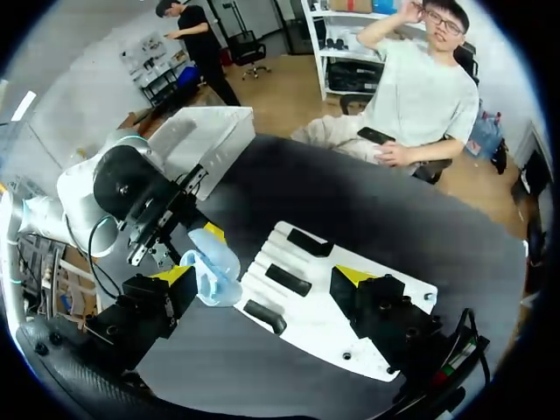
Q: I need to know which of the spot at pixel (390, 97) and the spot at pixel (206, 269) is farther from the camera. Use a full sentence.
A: Of the spot at pixel (390, 97) and the spot at pixel (206, 269), the one sitting further away is the spot at pixel (390, 97).
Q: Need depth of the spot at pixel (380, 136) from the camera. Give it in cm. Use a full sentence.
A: Along the camera's viewing axis, the spot at pixel (380, 136) is 60.2 centimetres out.
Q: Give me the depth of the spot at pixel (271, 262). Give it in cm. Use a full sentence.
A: The z-distance from the camera to the spot at pixel (271, 262) is 27.5 centimetres.
